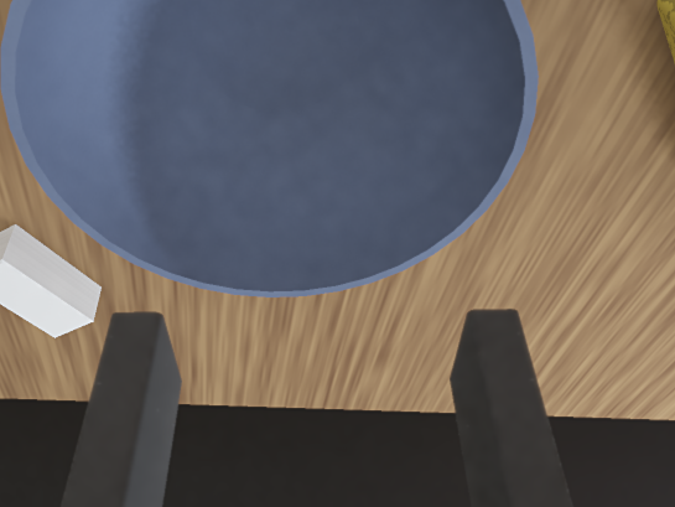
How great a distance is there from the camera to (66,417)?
2.068 ft

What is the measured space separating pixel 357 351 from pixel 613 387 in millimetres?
153

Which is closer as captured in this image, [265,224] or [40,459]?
[265,224]

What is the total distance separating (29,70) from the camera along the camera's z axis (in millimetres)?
150

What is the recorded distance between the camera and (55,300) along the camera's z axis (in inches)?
9.84

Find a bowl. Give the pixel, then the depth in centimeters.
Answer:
(270, 109), 20.8 centimeters

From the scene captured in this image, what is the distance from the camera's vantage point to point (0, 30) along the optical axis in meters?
0.186

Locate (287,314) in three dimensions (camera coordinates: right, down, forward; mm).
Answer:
(-23, 28, 298)

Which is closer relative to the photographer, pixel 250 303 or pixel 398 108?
pixel 398 108

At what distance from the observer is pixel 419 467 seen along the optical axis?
0.656 meters

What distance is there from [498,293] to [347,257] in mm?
112

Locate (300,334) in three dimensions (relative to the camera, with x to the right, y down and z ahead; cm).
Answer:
(-1.8, 3.9, 31.1)

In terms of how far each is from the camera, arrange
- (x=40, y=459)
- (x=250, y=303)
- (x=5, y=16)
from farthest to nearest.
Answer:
(x=40, y=459)
(x=250, y=303)
(x=5, y=16)

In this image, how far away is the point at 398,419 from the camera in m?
0.689

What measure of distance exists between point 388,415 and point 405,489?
0.079m

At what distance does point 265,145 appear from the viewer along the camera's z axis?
0.215 meters

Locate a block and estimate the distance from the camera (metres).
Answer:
(32, 282), 0.242 metres

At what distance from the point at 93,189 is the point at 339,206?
3.05 inches

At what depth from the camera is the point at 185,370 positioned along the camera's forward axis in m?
0.329
